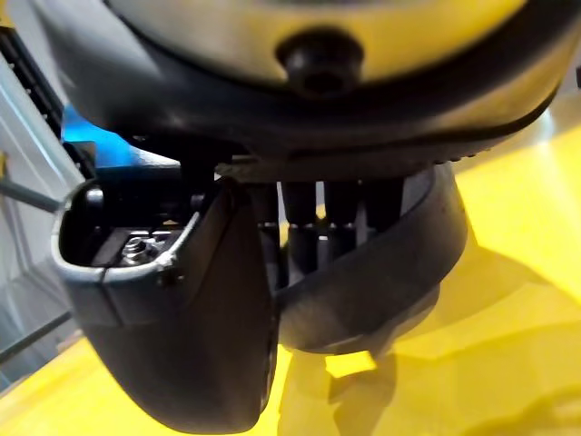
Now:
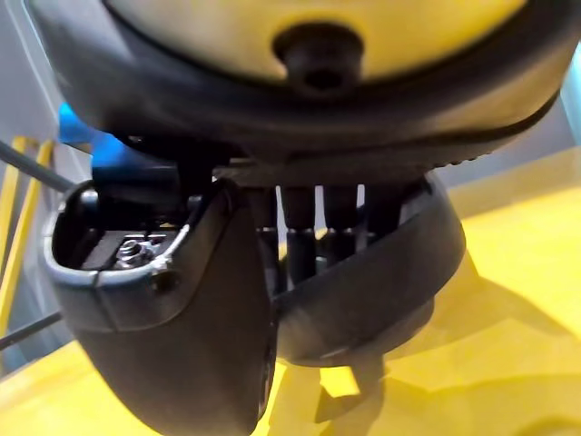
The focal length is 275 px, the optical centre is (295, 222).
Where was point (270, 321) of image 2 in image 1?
on the gripper
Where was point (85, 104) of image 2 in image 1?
on the gripper
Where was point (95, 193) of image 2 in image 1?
on the gripper
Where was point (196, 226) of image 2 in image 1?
on the gripper
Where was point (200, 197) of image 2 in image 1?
on the gripper
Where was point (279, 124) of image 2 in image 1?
on the gripper
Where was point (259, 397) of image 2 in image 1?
on the gripper
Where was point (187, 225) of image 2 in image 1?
on the gripper
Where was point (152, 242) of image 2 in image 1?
on the gripper
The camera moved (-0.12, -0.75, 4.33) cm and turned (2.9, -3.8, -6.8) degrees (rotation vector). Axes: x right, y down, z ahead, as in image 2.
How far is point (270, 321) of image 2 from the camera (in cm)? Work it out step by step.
Match in image 1: it moves with the camera, so can't triangulate
Depth ≈ 7.6 cm
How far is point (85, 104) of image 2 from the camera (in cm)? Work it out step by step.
Match in image 1: it moves with the camera, so can't triangulate
Depth ≈ 5.2 cm
